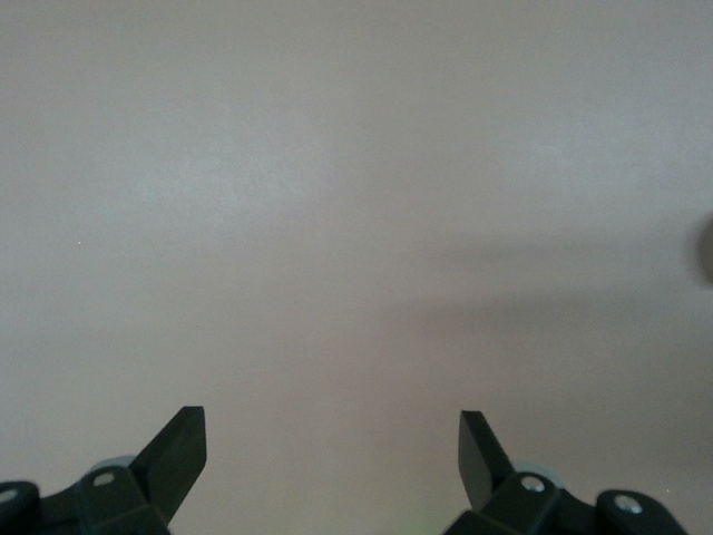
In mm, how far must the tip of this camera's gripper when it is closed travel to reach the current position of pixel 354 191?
473

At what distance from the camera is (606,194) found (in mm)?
600

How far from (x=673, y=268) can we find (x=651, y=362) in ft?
0.462

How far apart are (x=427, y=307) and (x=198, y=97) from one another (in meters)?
0.431

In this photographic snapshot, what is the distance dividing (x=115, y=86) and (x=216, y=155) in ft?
0.545

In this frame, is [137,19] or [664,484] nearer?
[137,19]

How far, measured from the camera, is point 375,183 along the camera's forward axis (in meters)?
0.602

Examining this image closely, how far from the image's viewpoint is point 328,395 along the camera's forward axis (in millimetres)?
637

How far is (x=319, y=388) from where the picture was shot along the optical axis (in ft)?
2.087

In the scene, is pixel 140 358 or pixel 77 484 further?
pixel 140 358

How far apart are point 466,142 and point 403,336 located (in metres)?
0.286

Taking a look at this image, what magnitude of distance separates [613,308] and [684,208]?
0.168 metres

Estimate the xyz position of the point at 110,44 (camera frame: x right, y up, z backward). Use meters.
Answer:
(-0.339, 0.310, -0.582)

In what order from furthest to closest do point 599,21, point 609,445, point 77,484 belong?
1. point 609,445
2. point 599,21
3. point 77,484

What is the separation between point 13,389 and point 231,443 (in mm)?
334

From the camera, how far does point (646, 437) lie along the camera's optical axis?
637 millimetres

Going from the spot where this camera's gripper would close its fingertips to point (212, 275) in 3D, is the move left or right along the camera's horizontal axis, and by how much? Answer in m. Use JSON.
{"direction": "left", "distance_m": 0.202}

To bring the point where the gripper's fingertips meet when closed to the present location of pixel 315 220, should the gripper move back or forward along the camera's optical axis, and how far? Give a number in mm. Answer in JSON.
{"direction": "forward", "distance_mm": 444}

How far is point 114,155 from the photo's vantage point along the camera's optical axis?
600mm

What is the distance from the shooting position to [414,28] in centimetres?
57.6

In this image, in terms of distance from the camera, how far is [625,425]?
63.6cm

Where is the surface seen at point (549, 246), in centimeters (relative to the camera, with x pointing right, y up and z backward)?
(26.9, 3.6, -60.9)

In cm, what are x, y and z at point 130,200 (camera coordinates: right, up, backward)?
(-32.4, 10.2, -60.7)

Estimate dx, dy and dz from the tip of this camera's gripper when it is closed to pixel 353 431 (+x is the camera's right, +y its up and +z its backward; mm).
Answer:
(1, -176, -479)

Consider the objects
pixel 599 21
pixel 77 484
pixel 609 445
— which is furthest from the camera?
pixel 609 445

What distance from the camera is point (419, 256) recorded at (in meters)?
0.613
